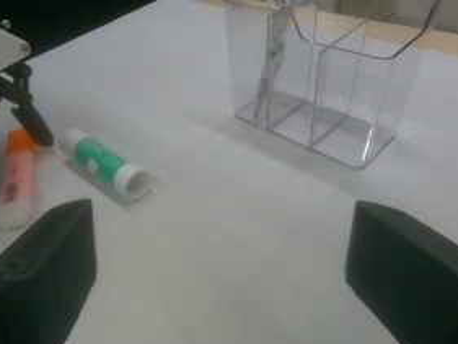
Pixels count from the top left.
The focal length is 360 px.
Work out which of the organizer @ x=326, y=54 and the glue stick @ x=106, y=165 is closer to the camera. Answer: The organizer is closer.
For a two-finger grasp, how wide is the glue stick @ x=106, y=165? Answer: Around 2.0 centimetres across.
